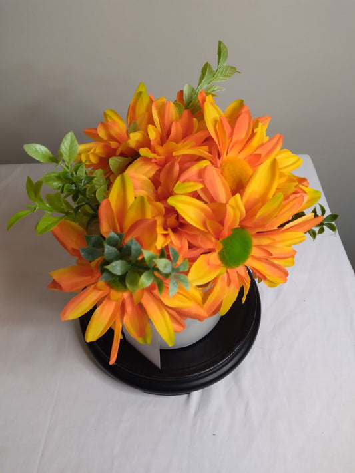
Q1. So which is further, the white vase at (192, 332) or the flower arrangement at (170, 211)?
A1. The white vase

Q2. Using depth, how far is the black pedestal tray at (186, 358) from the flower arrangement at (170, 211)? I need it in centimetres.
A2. Roughly 20.0 cm

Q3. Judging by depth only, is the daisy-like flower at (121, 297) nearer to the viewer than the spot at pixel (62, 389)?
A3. Yes

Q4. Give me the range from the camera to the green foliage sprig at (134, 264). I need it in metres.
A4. Roughly 0.370 m

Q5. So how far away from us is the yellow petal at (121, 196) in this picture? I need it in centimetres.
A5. Roughly 40.0 cm

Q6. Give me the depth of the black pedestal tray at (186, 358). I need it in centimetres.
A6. Roughly 55.3 cm

